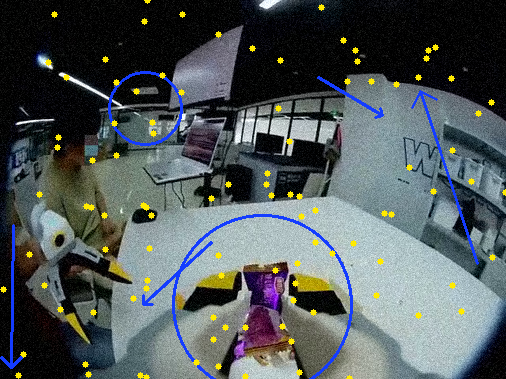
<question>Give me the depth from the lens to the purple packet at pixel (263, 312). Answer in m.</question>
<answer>About 0.10 metres</answer>
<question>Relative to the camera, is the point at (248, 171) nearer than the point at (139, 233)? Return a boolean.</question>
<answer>False</answer>
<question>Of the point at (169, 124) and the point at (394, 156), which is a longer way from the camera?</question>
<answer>The point at (169, 124)</answer>
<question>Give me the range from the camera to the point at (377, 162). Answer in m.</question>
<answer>About 2.01 metres</answer>
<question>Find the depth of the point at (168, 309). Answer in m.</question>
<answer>About 0.22 metres</answer>
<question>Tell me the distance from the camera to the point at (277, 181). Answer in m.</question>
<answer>About 2.27 metres</answer>
